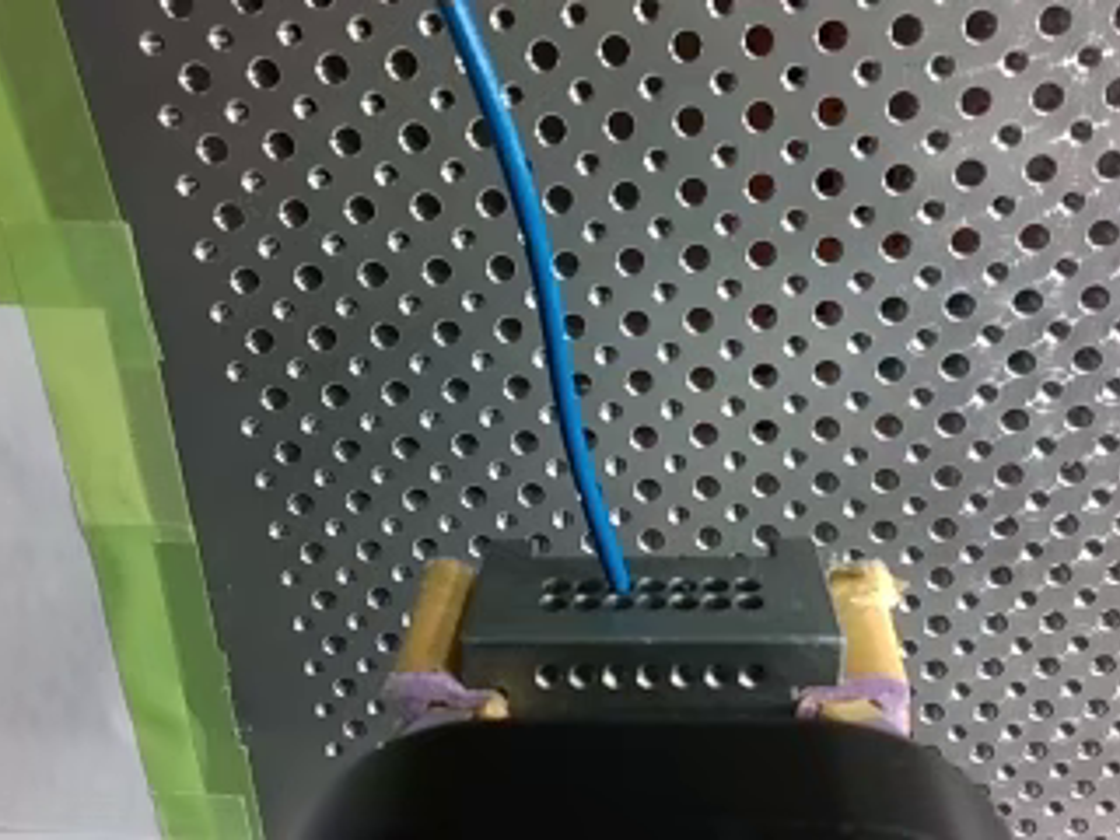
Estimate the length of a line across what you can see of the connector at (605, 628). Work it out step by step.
True size ≈ 4.2 cm
Edge pixels: (460, 628), (834, 628)
Apparent size = 834 − 460 = 374 px
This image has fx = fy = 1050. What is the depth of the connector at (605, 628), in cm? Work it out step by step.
Depth = focal length × true size ÷ apparent size = 1050 × 4.2 ÷ 374 = 11.8 cm
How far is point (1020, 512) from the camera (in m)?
0.356
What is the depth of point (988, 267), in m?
0.322
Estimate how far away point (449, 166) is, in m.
0.313
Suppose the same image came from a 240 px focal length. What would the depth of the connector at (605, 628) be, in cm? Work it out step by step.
Depth = focal length × true size ÷ apparent size = 240 × 4.2 ÷ 374 = 2.7 cm
